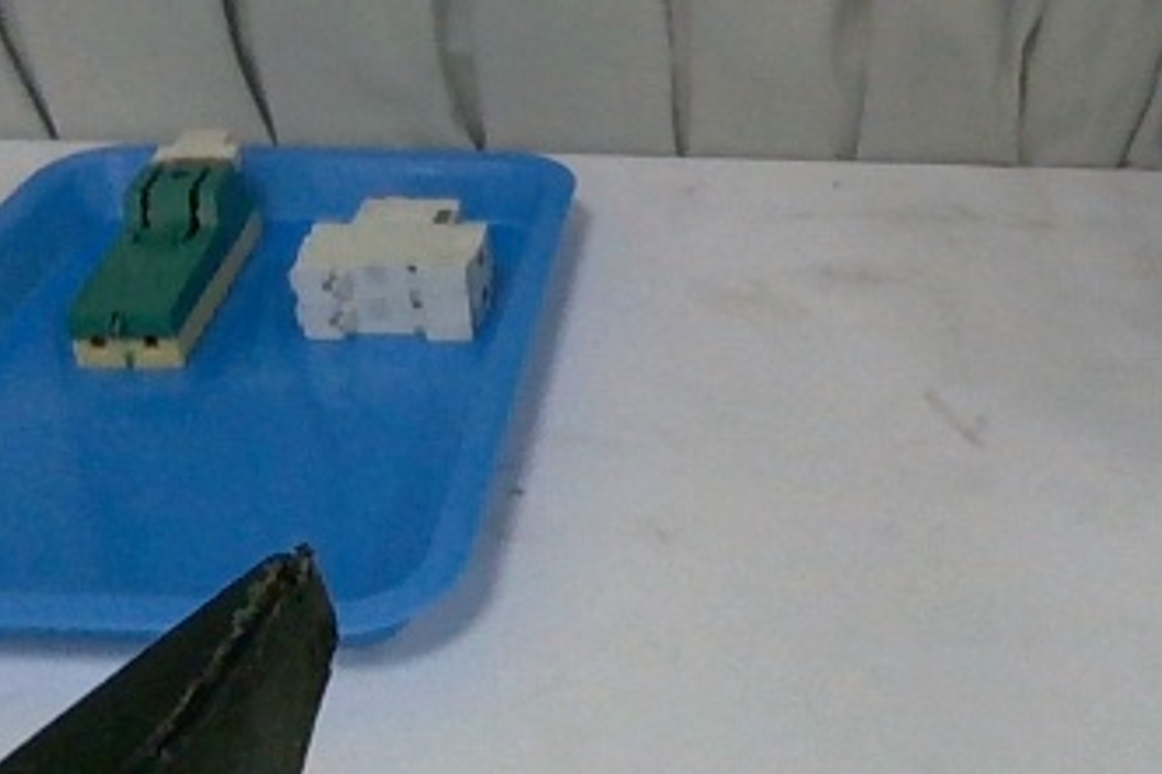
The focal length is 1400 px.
Question: Left or right: which way does the white terminal block seen at (393, 278) travel to reach the green-and-cream switch block seen at (166, 264) in this shot?
Answer: Left

Question: Would the white terminal block seen at (393, 278) be too wide for fingers opened to 5.8 inches? (yes/no)
Answer: No

Question: Is the green-and-cream switch block seen at (166, 264) too wide for the jaws at an opening of 5 inches? (yes/no)
Answer: No

